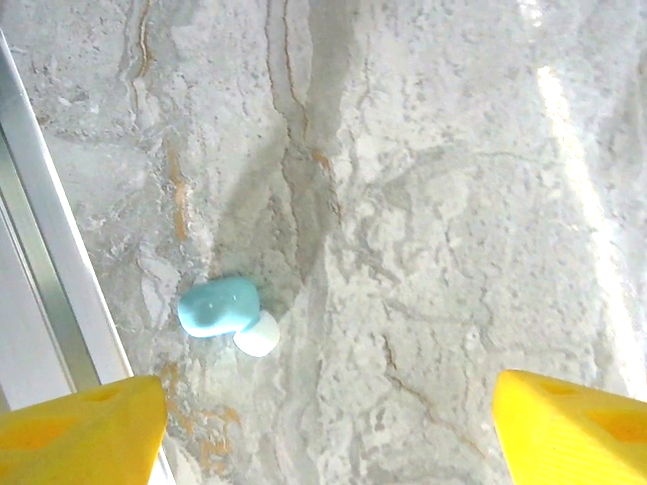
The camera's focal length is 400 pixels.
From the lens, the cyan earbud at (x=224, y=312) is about 10.2 centimetres away.
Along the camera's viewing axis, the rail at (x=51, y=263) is 11.4 centimetres out.
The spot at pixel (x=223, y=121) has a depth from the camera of 11.0 centimetres.
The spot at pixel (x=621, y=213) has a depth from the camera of 10.9 centimetres.
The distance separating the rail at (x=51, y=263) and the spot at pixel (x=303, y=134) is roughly 8.2 centimetres.
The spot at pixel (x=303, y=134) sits 11.0 centimetres from the camera.
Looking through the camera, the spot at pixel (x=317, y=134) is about 11.0 centimetres away.
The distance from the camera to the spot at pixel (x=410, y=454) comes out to 11.5 centimetres.
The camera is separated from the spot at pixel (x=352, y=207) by 11.1 centimetres.
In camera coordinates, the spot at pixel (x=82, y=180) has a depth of 11.2 centimetres.
